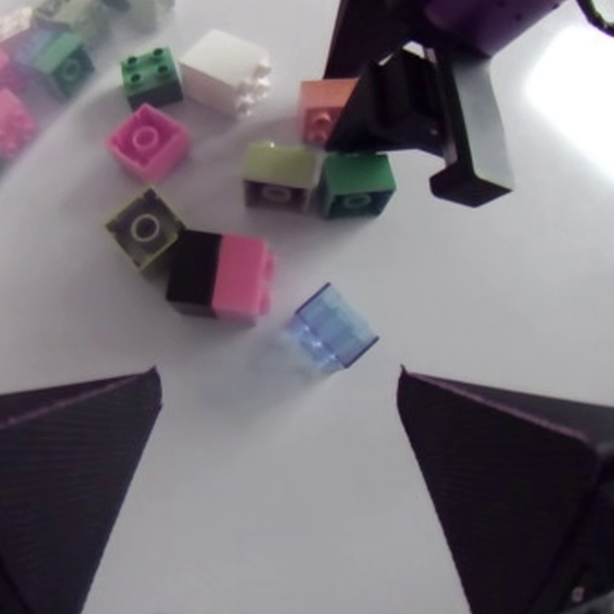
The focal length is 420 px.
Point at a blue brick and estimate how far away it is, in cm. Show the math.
Position in the image: (330, 323)
Endpoints: (301, 306), (351, 363)
Apparent size = √((351 - 301)² + (363 - 306)²) = 76 px
Real size ≈ 3.0 cm
Depth = focal length × real size / apparent size = 420 × 3.0 / 76 = 16.6 cm
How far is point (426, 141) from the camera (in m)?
0.140
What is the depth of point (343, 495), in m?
0.175
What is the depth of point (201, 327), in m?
0.194
